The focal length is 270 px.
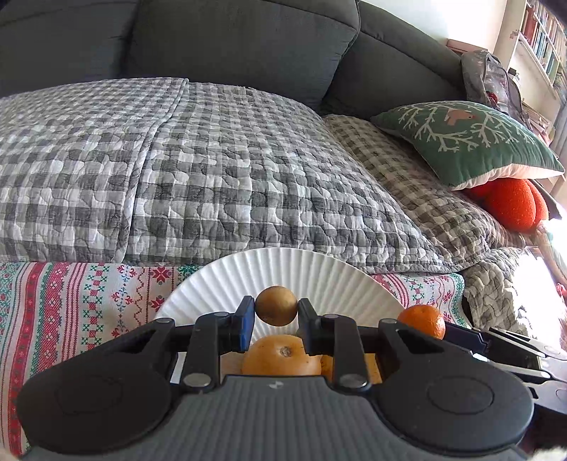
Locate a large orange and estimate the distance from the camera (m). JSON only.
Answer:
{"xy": [282, 356], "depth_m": 0.150}

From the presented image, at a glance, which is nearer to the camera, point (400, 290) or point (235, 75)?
point (400, 290)

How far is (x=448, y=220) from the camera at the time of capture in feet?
1.095

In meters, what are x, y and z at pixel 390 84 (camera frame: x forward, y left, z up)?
(0.615, -0.334, 0.460)

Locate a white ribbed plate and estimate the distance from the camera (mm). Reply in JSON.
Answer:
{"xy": [284, 270], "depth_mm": 213}

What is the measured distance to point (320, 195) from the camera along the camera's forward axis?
0.900 ft

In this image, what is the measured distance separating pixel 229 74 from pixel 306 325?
0.631m

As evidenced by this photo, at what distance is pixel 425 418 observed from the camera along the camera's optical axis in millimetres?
42

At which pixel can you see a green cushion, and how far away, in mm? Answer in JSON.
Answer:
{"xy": [468, 142], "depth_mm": 346}

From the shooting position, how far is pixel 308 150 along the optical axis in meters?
0.354

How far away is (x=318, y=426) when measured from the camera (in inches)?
1.81

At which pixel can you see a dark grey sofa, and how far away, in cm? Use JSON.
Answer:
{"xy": [241, 46], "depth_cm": 50.8}

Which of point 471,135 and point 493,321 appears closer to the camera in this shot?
point 493,321

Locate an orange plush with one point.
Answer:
(510, 206)

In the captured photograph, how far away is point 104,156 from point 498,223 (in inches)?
25.17

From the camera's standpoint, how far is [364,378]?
0.061 metres

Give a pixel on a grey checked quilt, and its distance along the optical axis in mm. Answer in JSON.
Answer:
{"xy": [213, 170], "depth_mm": 252}

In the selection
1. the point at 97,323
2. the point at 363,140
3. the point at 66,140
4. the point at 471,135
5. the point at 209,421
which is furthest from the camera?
the point at 363,140

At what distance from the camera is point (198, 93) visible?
477 millimetres

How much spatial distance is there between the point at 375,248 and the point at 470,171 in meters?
0.266

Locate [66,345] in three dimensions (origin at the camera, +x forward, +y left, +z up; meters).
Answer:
(0.140, 0.157, -0.077)

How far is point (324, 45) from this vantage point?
1.760 ft

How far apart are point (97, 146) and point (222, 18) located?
0.512 m
